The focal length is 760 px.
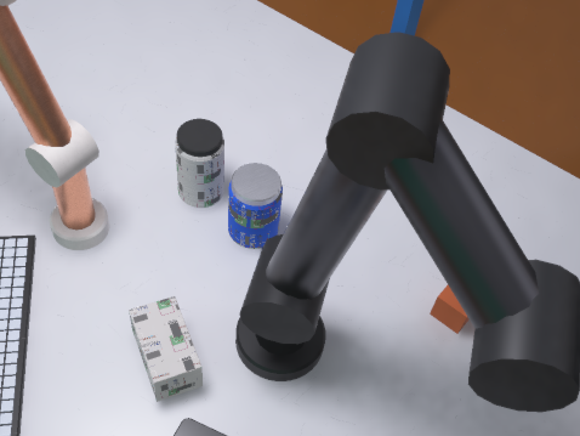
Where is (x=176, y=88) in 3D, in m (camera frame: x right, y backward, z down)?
(-0.223, -1.538, -0.255)

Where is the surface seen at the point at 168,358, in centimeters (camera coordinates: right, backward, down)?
(-17.7, -111.4, 20.5)

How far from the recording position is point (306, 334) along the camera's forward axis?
105.9 cm

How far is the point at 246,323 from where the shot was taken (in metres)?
1.08

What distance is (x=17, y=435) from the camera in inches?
42.78

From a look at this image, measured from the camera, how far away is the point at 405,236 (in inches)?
53.79

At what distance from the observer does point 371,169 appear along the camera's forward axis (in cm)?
76.2

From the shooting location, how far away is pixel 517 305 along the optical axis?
726 millimetres

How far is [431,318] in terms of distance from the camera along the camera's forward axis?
4.158 feet

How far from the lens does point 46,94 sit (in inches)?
43.07

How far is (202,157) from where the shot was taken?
126.0 centimetres
